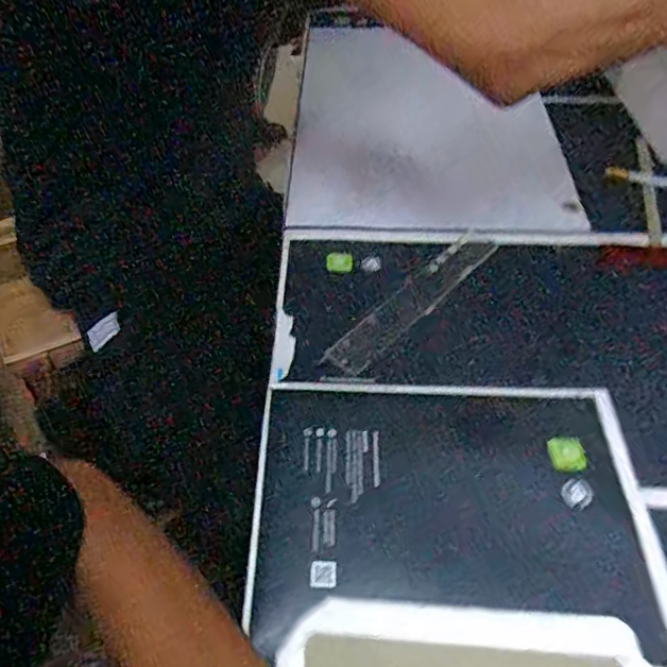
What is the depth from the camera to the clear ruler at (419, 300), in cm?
58.2
